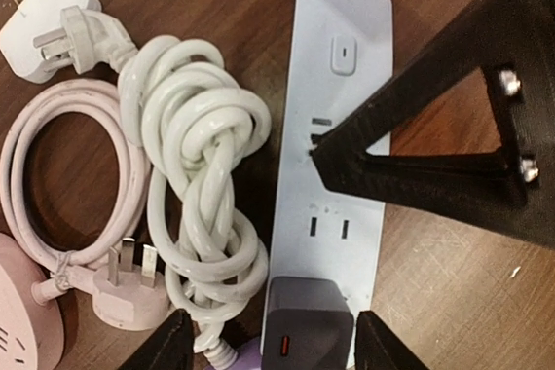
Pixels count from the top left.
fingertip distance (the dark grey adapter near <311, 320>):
1.2 cm
